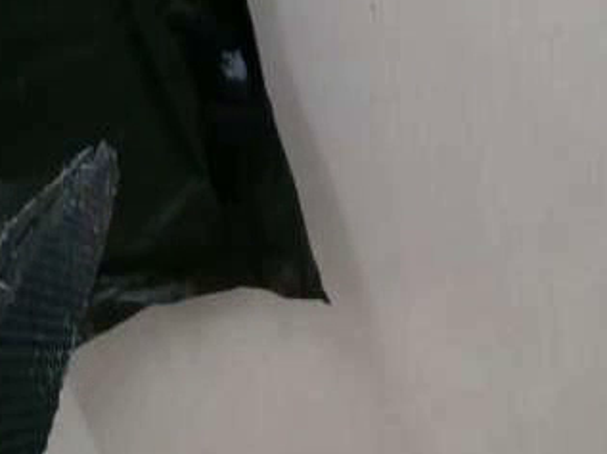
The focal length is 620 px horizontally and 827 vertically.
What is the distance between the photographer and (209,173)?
49.5cm

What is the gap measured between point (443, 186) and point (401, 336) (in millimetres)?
110

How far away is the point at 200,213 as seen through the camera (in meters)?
0.505

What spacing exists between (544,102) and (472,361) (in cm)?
17.9

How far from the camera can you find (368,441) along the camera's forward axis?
58.6 cm

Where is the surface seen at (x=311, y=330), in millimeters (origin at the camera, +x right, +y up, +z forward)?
(6, -68, 561)

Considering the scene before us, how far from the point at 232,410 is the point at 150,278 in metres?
0.133

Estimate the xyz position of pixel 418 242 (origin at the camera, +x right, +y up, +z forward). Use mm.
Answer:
(95, -9, 521)

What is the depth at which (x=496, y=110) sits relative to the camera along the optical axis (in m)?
0.480

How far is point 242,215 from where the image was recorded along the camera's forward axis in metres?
0.492

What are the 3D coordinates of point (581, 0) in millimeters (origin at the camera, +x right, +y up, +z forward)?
(204, 125, 447)

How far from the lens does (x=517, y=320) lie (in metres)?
0.530

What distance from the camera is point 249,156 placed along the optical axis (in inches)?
18.03

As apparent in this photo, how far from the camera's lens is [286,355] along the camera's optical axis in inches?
22.51

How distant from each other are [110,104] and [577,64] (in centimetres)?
36.1

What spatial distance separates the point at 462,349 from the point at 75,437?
384 mm

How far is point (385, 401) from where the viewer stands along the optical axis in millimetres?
571

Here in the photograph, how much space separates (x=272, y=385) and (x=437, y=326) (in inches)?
6.16
